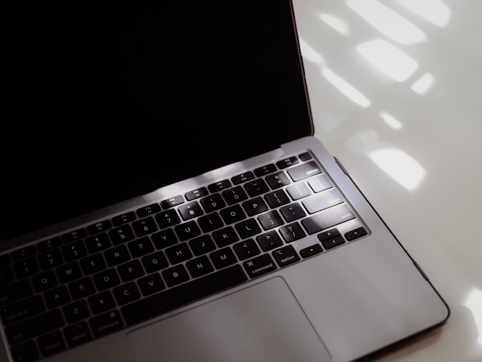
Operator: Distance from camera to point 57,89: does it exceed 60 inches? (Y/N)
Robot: N
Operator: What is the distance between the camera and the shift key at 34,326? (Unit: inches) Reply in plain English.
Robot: The shift key at 34,326 sits 24 inches from the camera.
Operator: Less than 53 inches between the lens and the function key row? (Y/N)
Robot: Y
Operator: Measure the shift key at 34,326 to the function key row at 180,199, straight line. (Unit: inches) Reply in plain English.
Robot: Going straight from the shift key at 34,326 to the function key row at 180,199 covers 6 inches.
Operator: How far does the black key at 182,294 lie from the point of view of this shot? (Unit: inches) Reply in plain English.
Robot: The black key at 182,294 has a depth from the camera of 25 inches.
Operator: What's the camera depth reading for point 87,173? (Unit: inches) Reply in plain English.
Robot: The camera sees point 87,173 at a depth of 26 inches.
